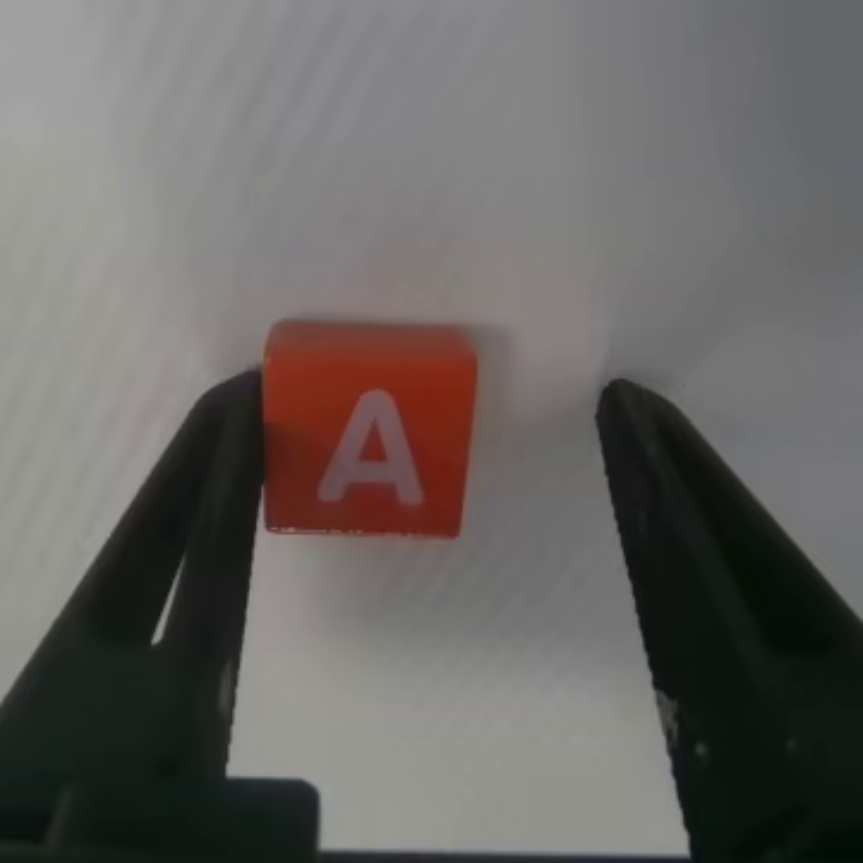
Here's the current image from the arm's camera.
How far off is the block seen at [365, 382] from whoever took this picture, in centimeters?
11.0 centimeters
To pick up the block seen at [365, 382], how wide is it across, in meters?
0.030 meters
